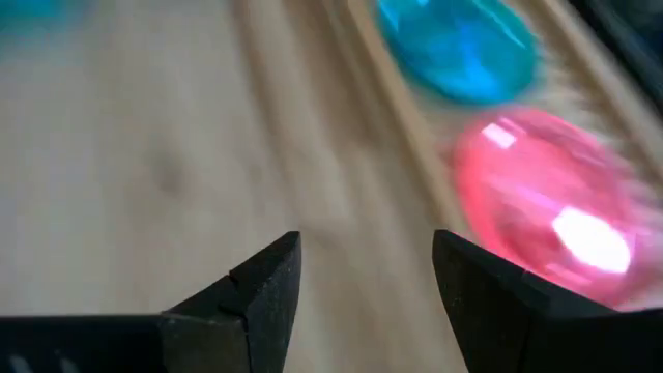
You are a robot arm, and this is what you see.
For the pink plate @ (548,207) and the surface at (230,262), which is farther from the camera?
pink plate @ (548,207)

Give me the direct distance from the surface at (214,54) to the surface at (604,246). [mm]
339

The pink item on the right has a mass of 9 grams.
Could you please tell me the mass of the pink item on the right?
The pink item on the right has a mass of 9 grams.

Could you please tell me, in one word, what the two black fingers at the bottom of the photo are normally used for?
Gripping

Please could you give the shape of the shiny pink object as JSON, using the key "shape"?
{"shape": "round"}

What distance is there between the teal plate @ (455,47) and the pink plate @ (548,207), in mm?
165

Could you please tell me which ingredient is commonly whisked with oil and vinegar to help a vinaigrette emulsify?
Mustard

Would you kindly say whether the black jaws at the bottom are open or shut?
Open, with a gap between

